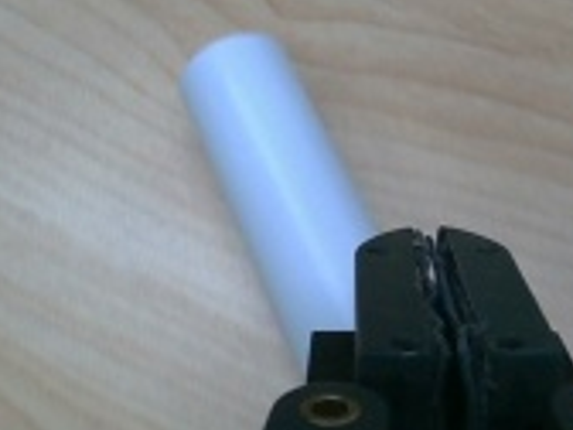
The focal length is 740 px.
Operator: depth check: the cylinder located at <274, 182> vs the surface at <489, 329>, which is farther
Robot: cylinder located at <274, 182>
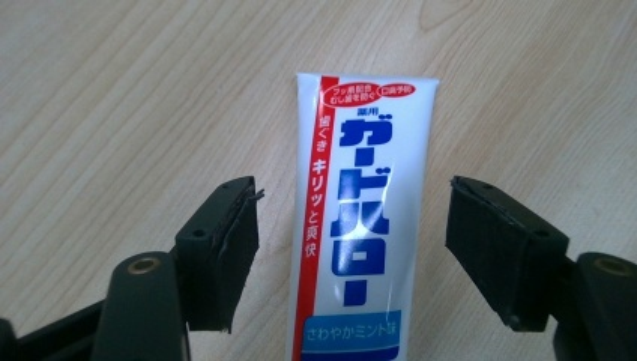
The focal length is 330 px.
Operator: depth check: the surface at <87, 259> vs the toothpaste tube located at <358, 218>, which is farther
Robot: surface at <87, 259>
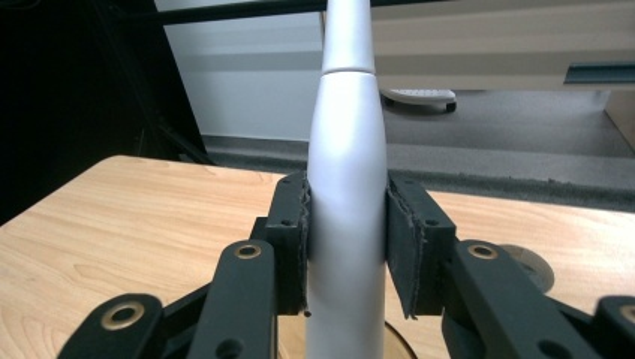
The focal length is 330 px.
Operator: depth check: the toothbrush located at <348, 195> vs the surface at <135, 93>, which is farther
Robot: surface at <135, 93>
